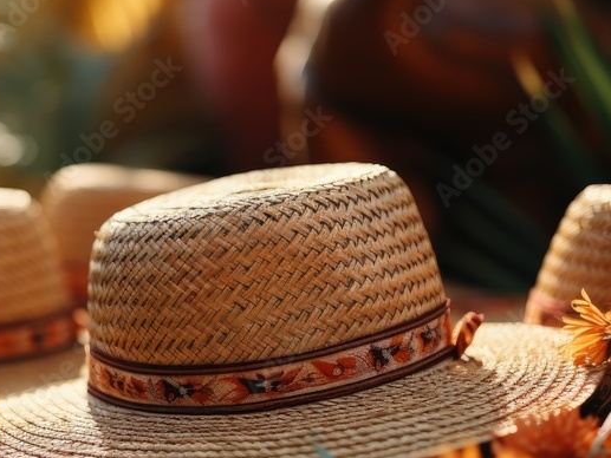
Input: What's the z-distance of the spot at 270,365 from the camera? [cm] Roughly is fine. Return JSON.
Output: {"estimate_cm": 84}
Input: 200 centimeters — is the hat crown at 261,266 closer than that to the camera? Return JSON.
Output: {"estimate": true}
Input: How far into the scene is the straw hat at 271,344, counting from the camera? [cm] Roughly is fine. Return JSON.
Output: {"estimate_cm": 84}
